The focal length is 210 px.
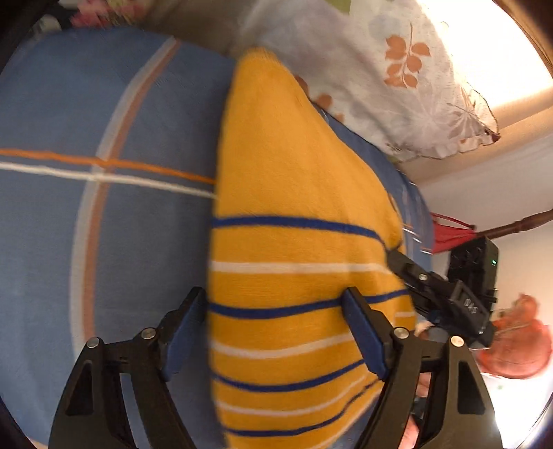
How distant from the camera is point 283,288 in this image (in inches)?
3.64

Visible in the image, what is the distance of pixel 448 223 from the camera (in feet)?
2.297

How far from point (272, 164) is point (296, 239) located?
37 mm

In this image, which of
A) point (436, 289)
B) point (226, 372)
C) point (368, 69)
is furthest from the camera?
point (368, 69)

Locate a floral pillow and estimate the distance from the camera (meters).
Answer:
(397, 76), 0.163 meters

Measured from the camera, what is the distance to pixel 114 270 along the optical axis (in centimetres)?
7.5

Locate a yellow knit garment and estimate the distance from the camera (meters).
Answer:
(294, 214), 0.098 meters

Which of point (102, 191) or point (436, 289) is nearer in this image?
point (102, 191)

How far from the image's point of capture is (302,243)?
0.098 metres

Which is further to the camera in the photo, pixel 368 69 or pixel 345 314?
pixel 368 69

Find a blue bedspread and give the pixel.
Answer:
(69, 225)

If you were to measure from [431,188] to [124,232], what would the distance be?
3.353 ft

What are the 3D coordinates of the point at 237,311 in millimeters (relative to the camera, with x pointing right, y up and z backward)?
(-17, -35, -89)

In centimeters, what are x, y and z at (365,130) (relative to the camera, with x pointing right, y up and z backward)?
(14.1, 15.9, -28.6)

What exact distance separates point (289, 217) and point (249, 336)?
5.7 cm

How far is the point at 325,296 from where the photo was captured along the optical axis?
10.2 centimetres

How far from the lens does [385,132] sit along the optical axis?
28.5 cm

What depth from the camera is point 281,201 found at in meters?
0.097

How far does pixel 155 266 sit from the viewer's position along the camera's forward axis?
8.9 cm

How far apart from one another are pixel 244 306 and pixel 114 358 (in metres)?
0.061
